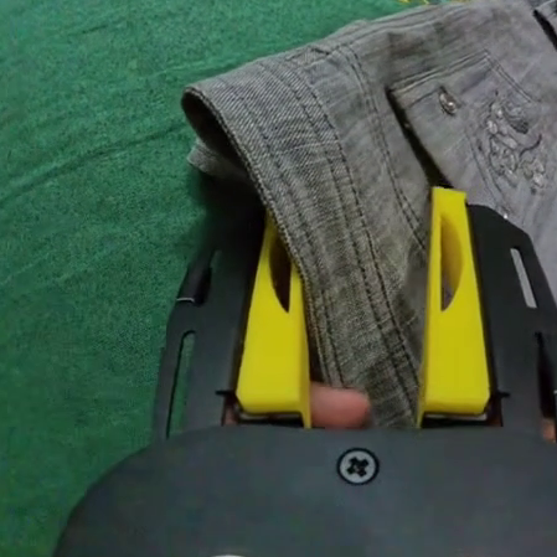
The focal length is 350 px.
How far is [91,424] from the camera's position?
0.166 meters

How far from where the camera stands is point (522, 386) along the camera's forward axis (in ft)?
0.199

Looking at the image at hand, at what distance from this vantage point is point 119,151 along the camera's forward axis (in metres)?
0.173

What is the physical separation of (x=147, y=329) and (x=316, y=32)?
204 mm

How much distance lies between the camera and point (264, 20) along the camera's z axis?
0.187 metres

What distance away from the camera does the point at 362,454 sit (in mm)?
55

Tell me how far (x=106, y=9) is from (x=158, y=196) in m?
0.135

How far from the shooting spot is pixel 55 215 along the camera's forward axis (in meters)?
0.168

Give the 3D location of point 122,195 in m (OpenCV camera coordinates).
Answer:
(-0.082, -0.039, 0.173)

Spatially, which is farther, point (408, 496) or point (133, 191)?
point (133, 191)

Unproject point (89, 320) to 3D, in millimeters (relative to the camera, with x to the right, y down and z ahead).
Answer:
(-95, 24, 169)

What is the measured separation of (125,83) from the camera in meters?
0.173

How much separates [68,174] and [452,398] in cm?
19.6

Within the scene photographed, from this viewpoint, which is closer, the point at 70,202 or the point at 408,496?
the point at 408,496

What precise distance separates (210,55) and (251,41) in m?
0.028

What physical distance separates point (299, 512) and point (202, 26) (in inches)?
9.22

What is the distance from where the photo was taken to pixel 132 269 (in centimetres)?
17.3

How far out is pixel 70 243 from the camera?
16.9 cm

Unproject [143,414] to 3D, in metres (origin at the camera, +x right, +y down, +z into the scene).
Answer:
(-0.070, 0.069, 0.170)

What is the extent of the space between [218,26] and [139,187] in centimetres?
11.1
